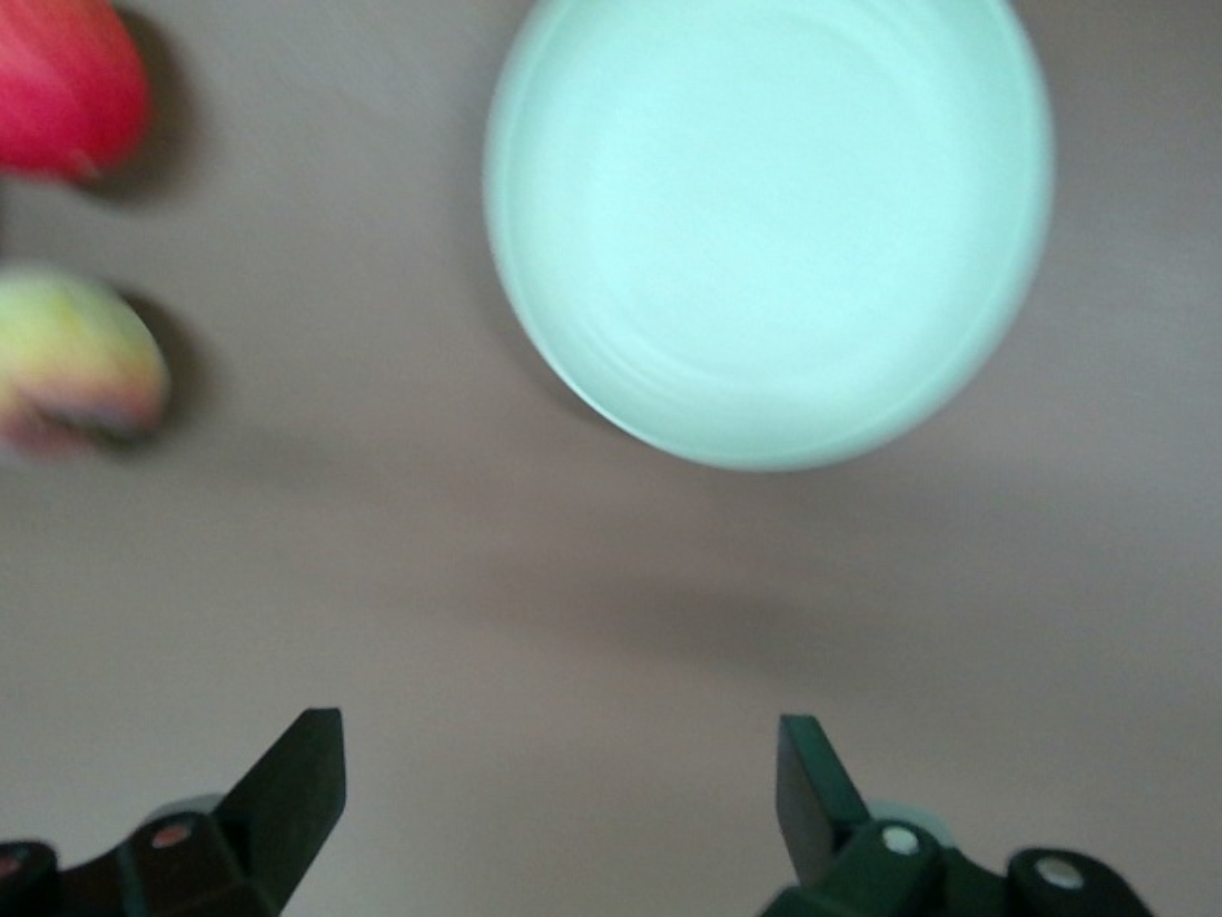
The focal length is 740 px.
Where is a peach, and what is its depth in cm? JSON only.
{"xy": [75, 365], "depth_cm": 27.4}
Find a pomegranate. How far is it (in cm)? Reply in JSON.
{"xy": [65, 86], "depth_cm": 25.9}
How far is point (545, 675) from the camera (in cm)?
38.4
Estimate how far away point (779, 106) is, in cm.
31.6
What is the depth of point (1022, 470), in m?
0.360
